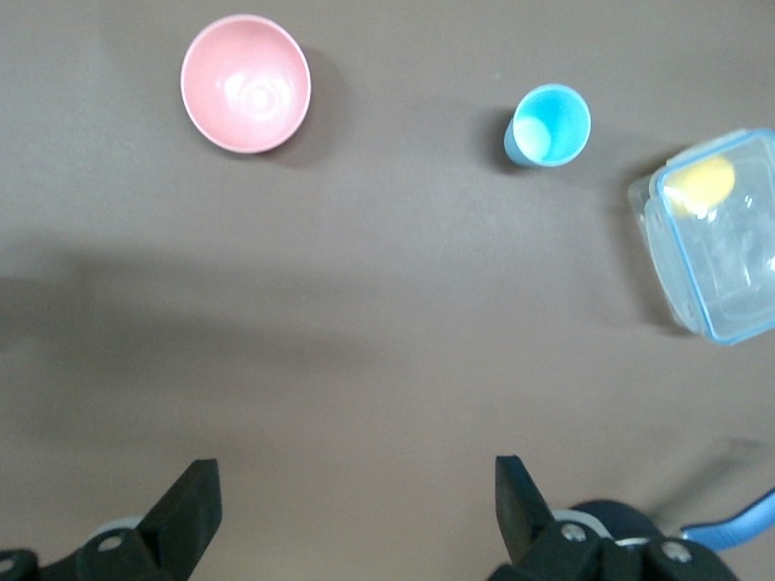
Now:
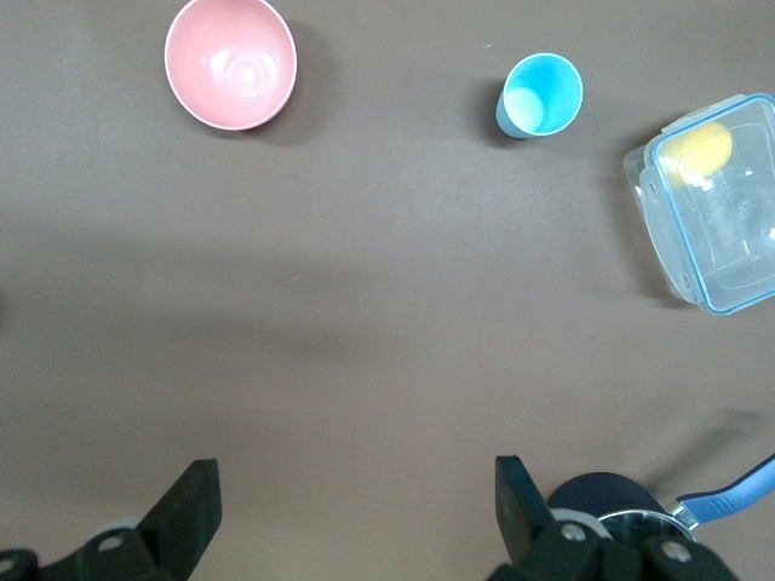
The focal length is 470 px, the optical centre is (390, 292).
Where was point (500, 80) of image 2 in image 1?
[509, 110]
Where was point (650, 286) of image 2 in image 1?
[654, 313]
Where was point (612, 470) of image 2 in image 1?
[614, 497]
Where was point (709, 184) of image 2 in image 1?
[712, 216]
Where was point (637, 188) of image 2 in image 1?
[641, 217]
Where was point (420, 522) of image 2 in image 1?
[421, 547]
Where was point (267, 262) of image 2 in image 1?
[274, 282]
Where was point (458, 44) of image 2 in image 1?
[468, 73]
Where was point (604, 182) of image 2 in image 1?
[609, 210]
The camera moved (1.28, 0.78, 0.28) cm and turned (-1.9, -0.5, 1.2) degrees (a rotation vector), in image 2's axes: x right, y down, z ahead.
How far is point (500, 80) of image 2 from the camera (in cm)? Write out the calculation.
Match in image 1: (509, 110)
Lens distortion: small
With the camera's turn undone = (509, 110) rotated by (1.9, 0.5, -1.2) degrees = (511, 89)
Parallax in x = 511 - 500 = 11 px
Pixels from centre = 511 - 390 = 121 px
Depth = (focal length * move right - pixels from centre * move ahead) / parallax = (470 * 1.28 - 121 * 0.28) / 11 = (601.6 - 33.88) / 11 = 567.72 / 11 = 51.6 cm
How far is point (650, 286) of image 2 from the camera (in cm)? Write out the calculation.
Match in image 1: (654, 313)
Lens distortion: small
With the camera's turn undone = (654, 313) rotated by (1.9, 0.5, -1.2) degrees = (659, 292)
Parallax in x = 659 - 650 = 9 px, too small to triangulate
Depth ~ 56.1 cm
